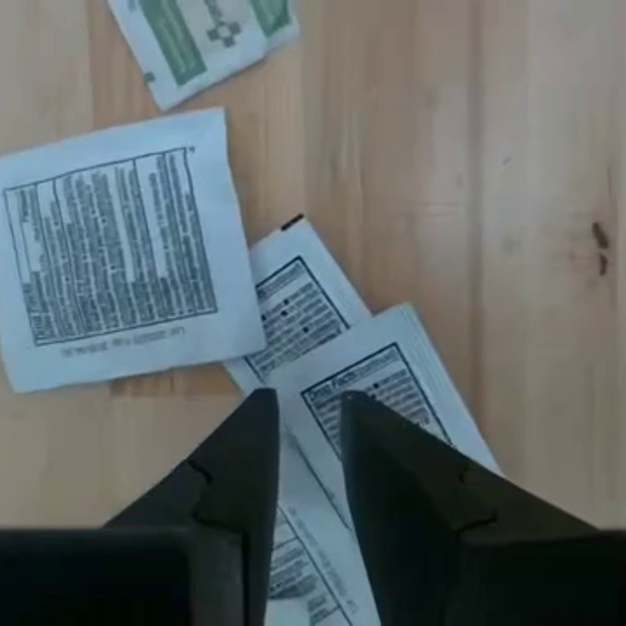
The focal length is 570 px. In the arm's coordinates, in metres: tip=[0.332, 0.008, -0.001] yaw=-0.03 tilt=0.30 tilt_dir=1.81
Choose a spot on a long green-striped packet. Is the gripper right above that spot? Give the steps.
Long green-striped packet: pixel (199, 40)
Going straight down, the gripper lands at: (311, 406)
Offset right in the image ≈ -0.022 m
Offset up in the image ≈ 0.071 m
Image right, in the arm's axes = (cos(yaw), sin(yaw)) = (cos(-0.03), sin(-0.03)) = (1.000, -0.030)
Image up, in the arm's axes = (-sin(yaw), cos(yaw)) = (0.030, 1.000)
Move = offset right × image right + offset up × image up = -0.022 × (1.000, -0.030) + 0.071 × (0.030, 1.000) = (-0.020, 0.072) m
Target = tip + move = (0.332, 0.008) + (-0.020, 0.072) = (0.312, 0.080) m
Distance to move = √((-0.020)² + 0.072²) = 0.075 m
Lined up (within 0.02 m)? 0.075 ≥ 0.02, so no
